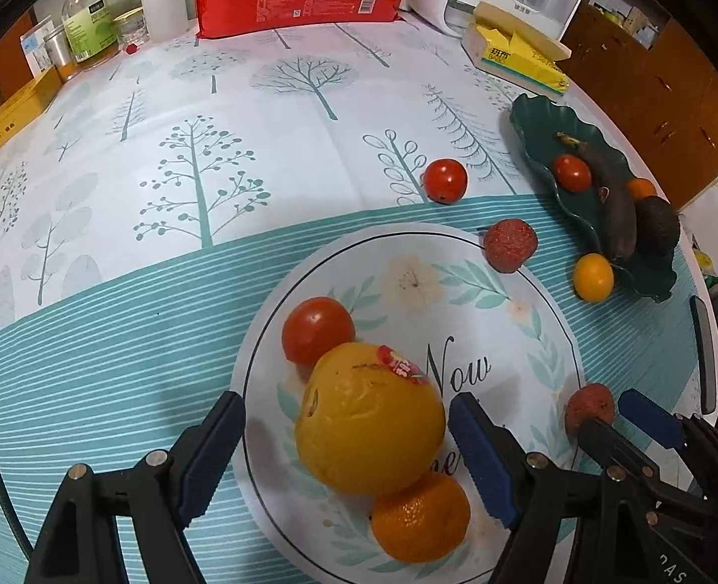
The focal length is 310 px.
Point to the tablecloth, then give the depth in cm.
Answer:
(146, 287), 12.9 cm

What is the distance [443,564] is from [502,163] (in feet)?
0.88

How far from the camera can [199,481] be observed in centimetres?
6.4

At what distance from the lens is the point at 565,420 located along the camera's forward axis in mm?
135

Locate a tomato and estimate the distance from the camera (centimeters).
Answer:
[318,330], 11.3 centimeters

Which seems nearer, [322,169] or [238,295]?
[238,295]

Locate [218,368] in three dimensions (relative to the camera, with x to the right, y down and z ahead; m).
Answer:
(-0.062, 0.033, 0.122)

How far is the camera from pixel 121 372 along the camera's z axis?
111 mm

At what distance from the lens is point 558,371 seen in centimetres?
14.9

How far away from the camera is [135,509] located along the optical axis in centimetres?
4.3

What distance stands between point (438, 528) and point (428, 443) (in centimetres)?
3.5

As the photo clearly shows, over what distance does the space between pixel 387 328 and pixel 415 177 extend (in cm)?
10.2

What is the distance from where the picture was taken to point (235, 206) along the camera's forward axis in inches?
6.09

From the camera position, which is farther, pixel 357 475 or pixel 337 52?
pixel 337 52

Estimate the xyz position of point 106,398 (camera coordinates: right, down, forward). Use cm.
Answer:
(-12.2, 4.9, 10.4)

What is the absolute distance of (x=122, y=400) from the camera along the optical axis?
10.6cm

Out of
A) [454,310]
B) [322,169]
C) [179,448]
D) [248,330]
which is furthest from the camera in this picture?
[322,169]

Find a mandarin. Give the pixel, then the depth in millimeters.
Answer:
(420, 519), 83 millimeters

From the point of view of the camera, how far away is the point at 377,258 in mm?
155

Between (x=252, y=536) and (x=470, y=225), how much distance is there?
0.20 m

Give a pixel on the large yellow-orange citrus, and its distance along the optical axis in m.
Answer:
(370, 419), 0.081 m
